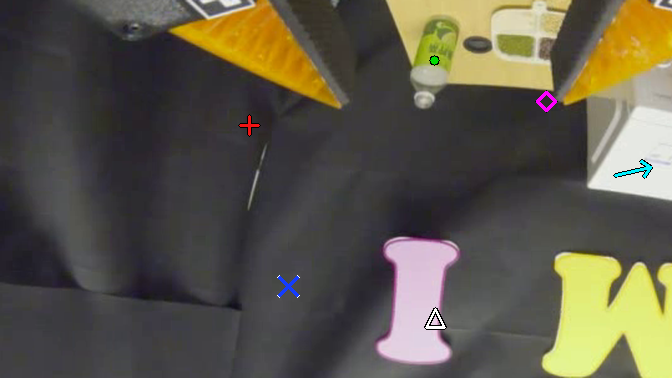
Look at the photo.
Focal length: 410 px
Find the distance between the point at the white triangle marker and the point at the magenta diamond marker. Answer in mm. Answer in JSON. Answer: {"value_mm": 624}
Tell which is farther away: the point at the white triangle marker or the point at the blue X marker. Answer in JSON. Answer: {"value": "point at the blue X marker"}
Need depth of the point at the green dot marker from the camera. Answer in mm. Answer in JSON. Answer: {"value_mm": 568}
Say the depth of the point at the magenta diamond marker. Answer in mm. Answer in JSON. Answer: {"value_mm": 828}
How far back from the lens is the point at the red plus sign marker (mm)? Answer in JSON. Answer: {"value_mm": 972}
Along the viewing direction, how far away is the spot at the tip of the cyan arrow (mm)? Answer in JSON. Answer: {"value_mm": 458}
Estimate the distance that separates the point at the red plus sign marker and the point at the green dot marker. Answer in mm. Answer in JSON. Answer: {"value_mm": 539}
